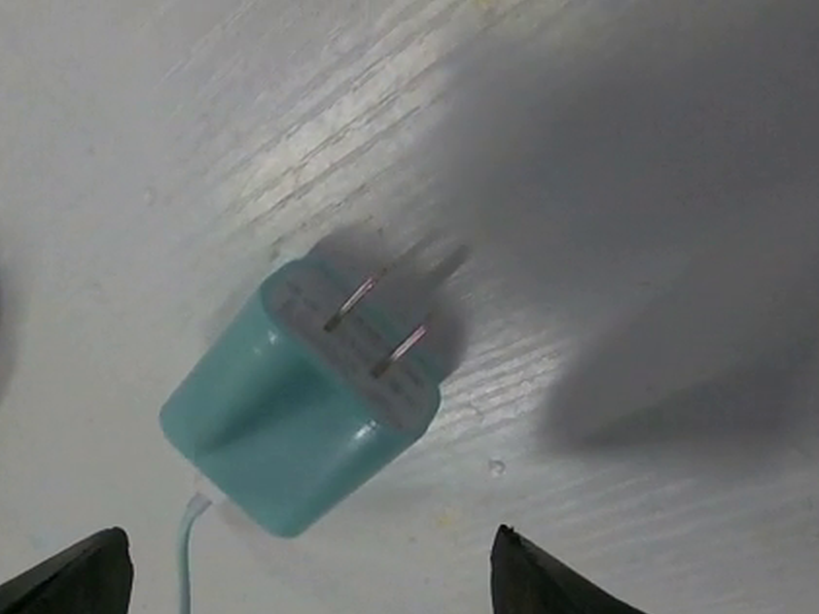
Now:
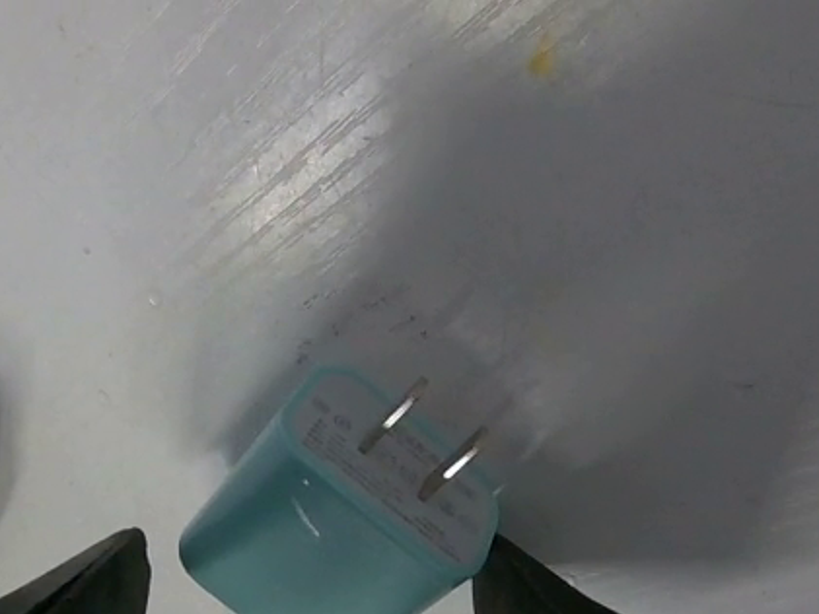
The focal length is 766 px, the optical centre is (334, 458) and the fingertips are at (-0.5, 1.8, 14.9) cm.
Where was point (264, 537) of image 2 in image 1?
[236, 406]
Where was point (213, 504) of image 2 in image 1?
[194, 375]
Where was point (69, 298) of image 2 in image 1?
[74, 193]
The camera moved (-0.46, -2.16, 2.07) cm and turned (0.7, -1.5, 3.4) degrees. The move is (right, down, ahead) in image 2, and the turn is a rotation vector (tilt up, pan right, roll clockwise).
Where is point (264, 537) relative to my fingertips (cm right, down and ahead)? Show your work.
In image 1: (236, 406)
Lens distortion: small
Without the rotation = (236, 406) rotated by (-0.7, 1.5, -3.4) degrees = (254, 421)
Disparity in y = 421 - 537 = -116 px
Pixels from centre = 421 - 458 = -37 px
Depth = (focal length * move down - pixels from centre * move ahead) / disparity = (766 * (-2.16) - (-37) * 2.07) / (-116) = (-1654.56 - (-76.59)) / (-116) = -1577.97 / (-116) = 13.6 cm
Right of the camera = (x - centre x) * depth / focal length = (264 - 334) * 13.6 / 766 = -1.2 cm
Down from the camera = (y - centre y) * depth / focal length = (537 - 458) * 13.6 / 766 = 1.4 cm
Offset = (right, down, depth) - fingertips = (-1.2, 1.4, 13.6) - (-0.5, 1.8, 14.9) = (-0.7, -0.4, -1.3) cm
Is that point where the fingertips would close? maybe
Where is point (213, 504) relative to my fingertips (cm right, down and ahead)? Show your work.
In image 1: (194, 375)
Lens distortion: small
Without the rotation = (194, 375) rotated by (-0.7, 1.5, -3.4) degrees = (210, 393)
Disparity in y = 393 - 504 = -111 px
Pixels from centre = 393 - 458 = -65 px
Depth = (focal length * move down - pixels from centre * move ahead) / disparity = (766 * (-2.16) - (-65) * 2.07) / (-111) = (-1654.56 - (-134.55)) / (-111) = -1520.01 / (-111) = 13.7 cm
Right of the camera = (x - centre x) * depth / focal length = (213 - 334) * 13.7 / 766 = -2.2 cm
Down from the camera = (y - centre y) * depth / focal length = (504 - 458) * 13.7 / 766 = 0.8 cm
Offset = (right, down, depth) - fingertips = (-2.2, 0.8, 13.7) - (-0.5, 1.8, 14.9) = (-1.7, -1.0, -1.2) cm
Is that point where the fingertips would close? maybe
